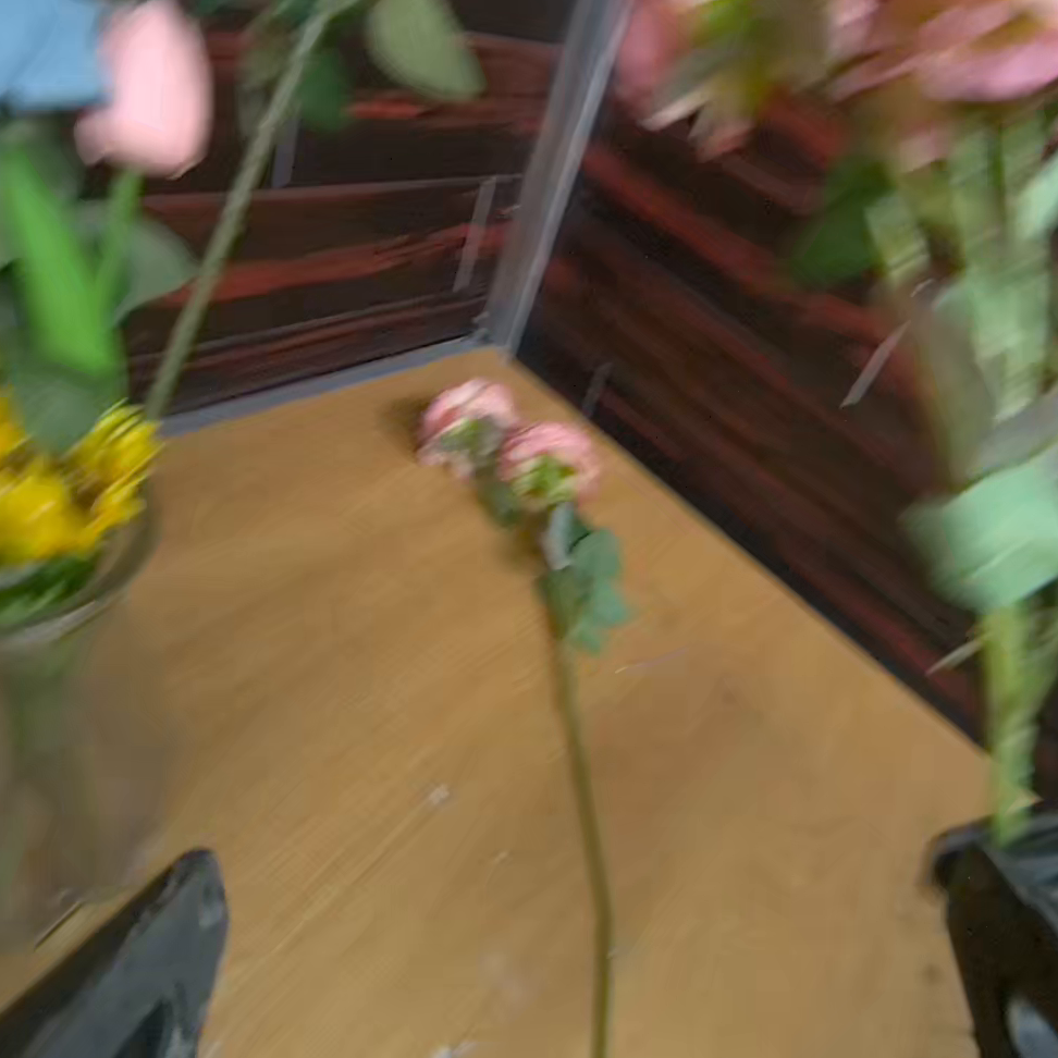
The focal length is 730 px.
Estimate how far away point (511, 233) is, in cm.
73.1
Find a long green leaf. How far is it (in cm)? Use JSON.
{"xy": [420, 52], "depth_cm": 26.2}
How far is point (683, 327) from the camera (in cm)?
68.1
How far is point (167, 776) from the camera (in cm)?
35.6
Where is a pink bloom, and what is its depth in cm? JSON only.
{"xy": [151, 124], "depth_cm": 21.4}
